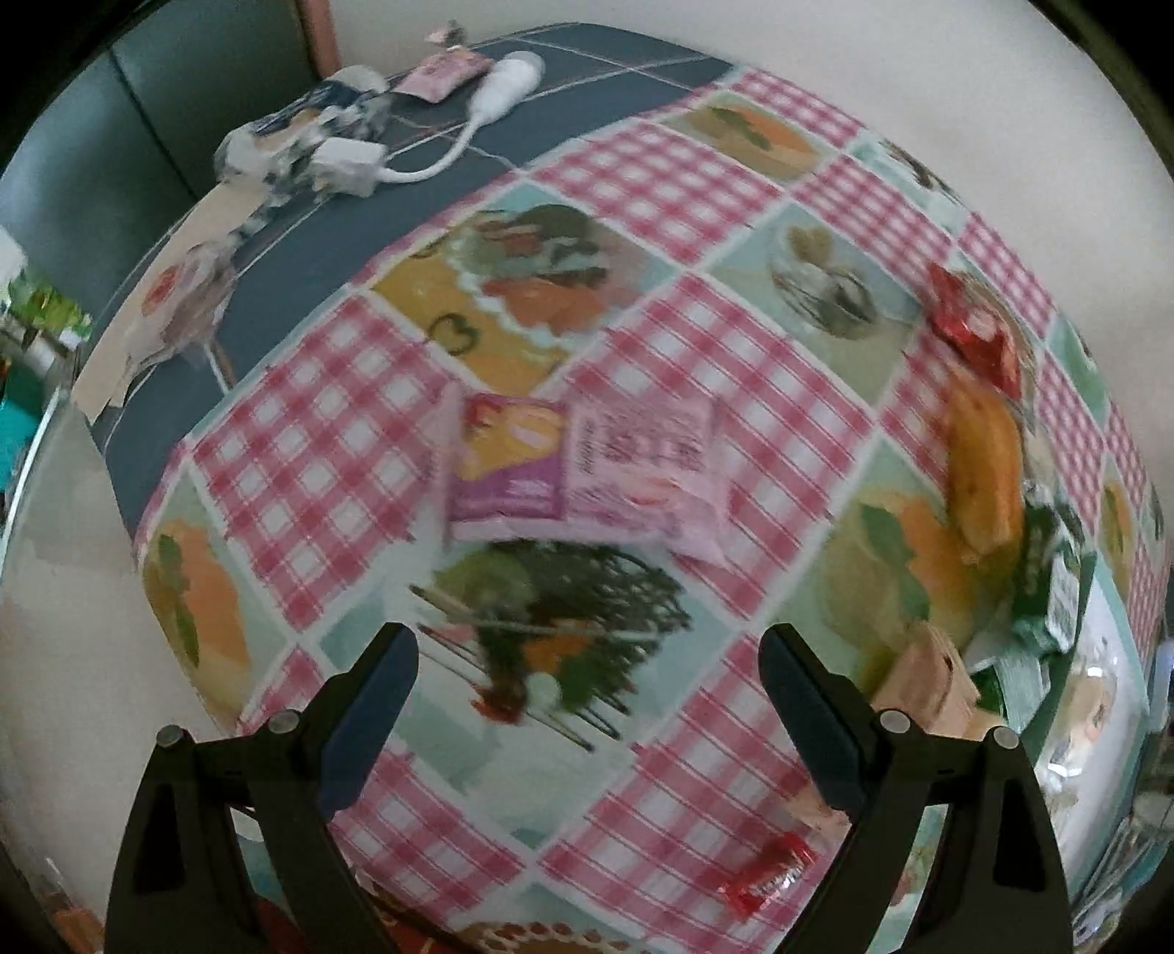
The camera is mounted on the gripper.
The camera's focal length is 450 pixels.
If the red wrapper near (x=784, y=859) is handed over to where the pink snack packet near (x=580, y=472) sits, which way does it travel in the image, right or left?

left

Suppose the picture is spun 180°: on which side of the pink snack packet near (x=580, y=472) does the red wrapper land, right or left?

left

